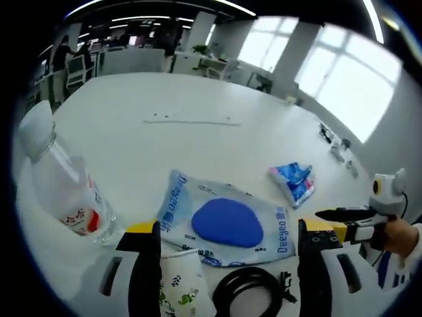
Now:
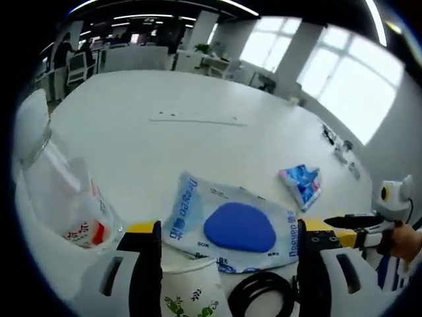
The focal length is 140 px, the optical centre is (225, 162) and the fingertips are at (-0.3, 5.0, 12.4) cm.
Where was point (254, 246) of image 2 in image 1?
[240, 240]
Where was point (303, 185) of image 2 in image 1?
[295, 182]
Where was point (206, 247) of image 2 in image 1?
[192, 240]
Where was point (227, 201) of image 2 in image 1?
[215, 197]
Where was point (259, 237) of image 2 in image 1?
[246, 232]
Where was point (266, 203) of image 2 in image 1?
[253, 200]
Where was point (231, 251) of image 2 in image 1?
[218, 245]
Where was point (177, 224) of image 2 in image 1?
[166, 217]
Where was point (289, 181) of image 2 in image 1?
[280, 178]
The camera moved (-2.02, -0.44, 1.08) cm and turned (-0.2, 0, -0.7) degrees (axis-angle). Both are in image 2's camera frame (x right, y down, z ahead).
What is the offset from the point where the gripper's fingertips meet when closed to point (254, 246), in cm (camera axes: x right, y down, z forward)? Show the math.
Same point in image 1: (240, 240)
Lens distortion: too large to triangulate
Depth by eye ≈ 16.9 cm
Right of the camera ≈ 4.1 cm
Down from the camera ≈ 11.7 cm
Offset = (right, down, depth) - fingertips = (4.1, 11.7, 16.9) - (-0.3, 5.0, 12.4) = (4.4, 6.7, 4.5) cm
Between the fingers? no
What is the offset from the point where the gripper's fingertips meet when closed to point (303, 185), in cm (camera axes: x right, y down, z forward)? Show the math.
Same point in image 1: (295, 182)
Lens distortion: too large to triangulate
Depth by eye ≈ 27.5 cm
Right of the camera ≈ 17.5 cm
Down from the camera ≈ 5.0 cm
Offset = (right, down, depth) - fingertips = (17.5, 5.0, 27.5) - (-0.3, 5.0, 12.4) = (17.8, 0.0, 15.1) cm
Between the fingers? no
